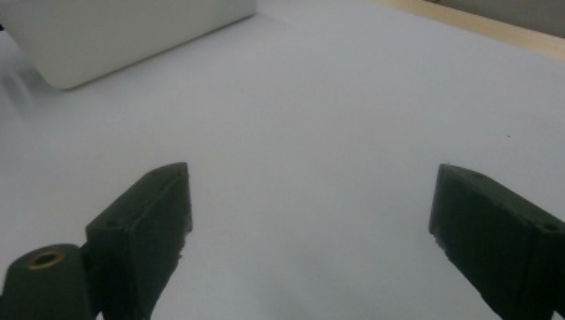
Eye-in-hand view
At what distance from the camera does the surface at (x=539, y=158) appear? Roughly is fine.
227 mm
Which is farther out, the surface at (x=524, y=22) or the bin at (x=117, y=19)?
the surface at (x=524, y=22)
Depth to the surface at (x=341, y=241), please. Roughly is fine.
196 mm
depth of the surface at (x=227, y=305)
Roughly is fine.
175 mm
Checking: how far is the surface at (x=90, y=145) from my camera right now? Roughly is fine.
271 mm
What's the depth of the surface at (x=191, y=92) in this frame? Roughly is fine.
314 mm
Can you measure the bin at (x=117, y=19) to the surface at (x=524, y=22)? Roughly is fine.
2154 mm
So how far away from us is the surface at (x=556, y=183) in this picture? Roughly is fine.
211 mm
